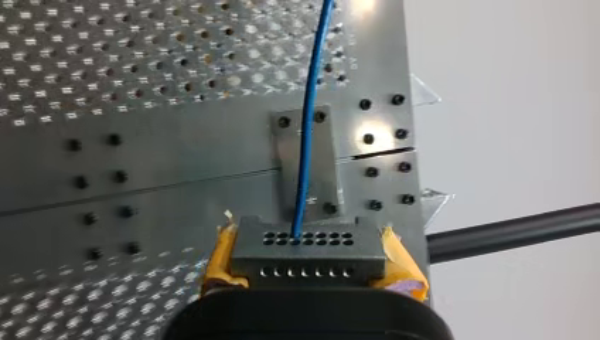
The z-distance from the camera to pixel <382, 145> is 37.9 centimeters.
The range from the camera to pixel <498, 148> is 42.1 centimeters.
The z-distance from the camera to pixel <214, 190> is 36.4 centimeters.
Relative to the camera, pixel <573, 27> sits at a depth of 40.0 centimeters.
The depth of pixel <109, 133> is 34.9 centimeters.
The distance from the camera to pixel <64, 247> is 35.3 centimeters.
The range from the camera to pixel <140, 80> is 34.9 centimeters.
